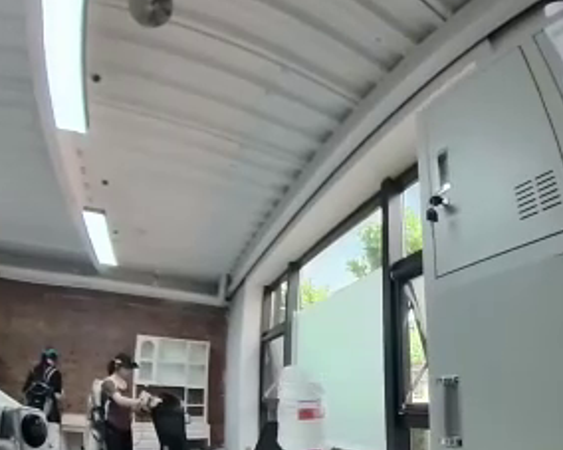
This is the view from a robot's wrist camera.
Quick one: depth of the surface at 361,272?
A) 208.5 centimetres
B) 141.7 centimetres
A)
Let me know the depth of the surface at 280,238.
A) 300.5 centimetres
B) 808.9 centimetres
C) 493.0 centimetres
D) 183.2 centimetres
A)
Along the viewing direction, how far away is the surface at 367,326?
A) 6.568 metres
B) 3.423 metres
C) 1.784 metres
C)
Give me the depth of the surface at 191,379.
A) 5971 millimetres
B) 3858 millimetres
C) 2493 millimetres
B)
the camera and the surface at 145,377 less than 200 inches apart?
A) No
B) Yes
B)
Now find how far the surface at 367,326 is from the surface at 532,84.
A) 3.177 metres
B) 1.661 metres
B)
